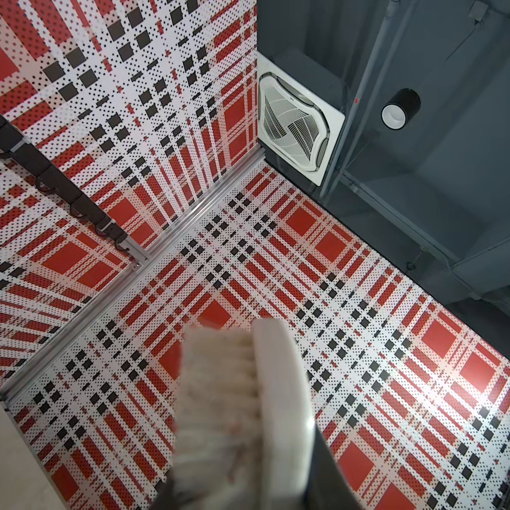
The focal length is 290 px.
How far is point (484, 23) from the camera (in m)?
1.889
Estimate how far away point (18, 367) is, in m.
0.727
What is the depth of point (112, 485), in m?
0.679
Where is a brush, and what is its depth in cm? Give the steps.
Position in the image: (218, 438)
Endpoints: (174, 414), (312, 414)
Size in the image = 312 - 174 = 138 px
Real size: about 3.1 cm
Distance from the camera = focal length * real size / size in the image = 290 * 3.1 / 138 = 6.5 cm
